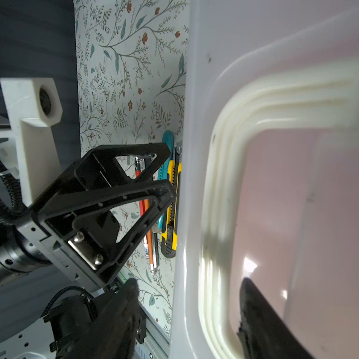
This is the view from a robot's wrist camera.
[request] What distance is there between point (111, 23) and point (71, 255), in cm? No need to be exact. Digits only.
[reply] 42
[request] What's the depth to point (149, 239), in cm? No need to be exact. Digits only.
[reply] 36
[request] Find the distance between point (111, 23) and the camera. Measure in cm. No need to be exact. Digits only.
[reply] 39
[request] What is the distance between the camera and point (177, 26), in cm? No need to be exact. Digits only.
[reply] 27
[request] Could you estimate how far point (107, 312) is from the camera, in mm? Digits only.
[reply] 75
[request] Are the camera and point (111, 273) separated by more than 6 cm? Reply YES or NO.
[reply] YES
